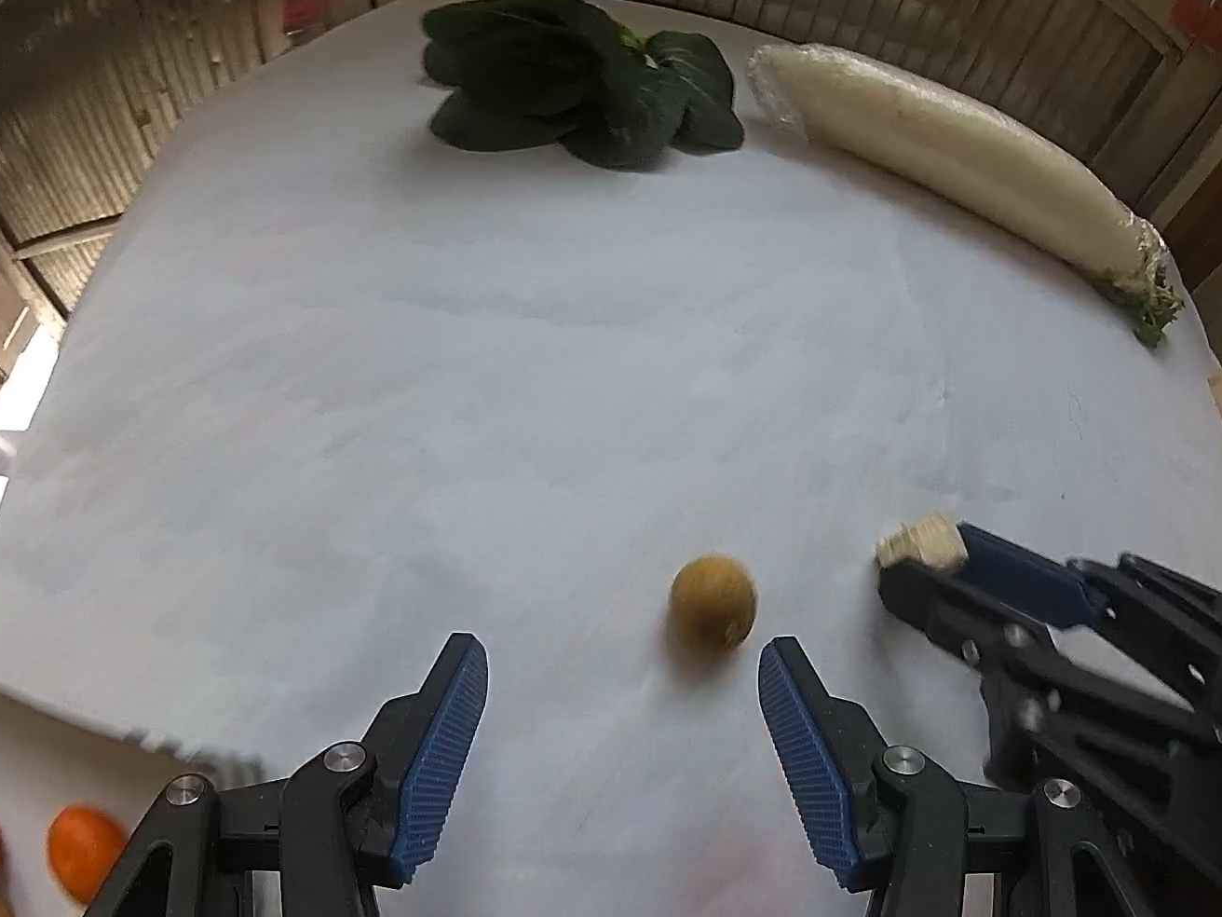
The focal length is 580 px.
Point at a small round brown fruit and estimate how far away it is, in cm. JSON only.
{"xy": [712, 603], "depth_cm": 13.8}
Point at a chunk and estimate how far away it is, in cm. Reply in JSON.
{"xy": [919, 545], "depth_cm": 14.9}
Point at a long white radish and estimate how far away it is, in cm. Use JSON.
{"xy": [955, 156], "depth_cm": 23.0}
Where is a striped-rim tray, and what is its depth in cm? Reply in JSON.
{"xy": [163, 747], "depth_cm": 9.2}
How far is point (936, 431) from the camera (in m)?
0.20
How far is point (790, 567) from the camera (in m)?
0.17
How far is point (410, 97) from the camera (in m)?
0.25
